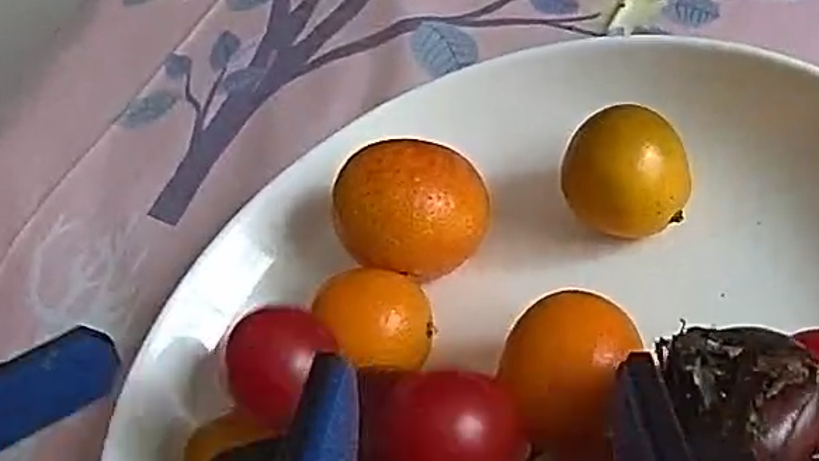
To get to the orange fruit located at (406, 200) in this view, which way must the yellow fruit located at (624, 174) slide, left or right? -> left
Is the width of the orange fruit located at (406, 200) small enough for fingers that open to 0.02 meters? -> no
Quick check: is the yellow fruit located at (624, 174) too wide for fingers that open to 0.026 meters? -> yes
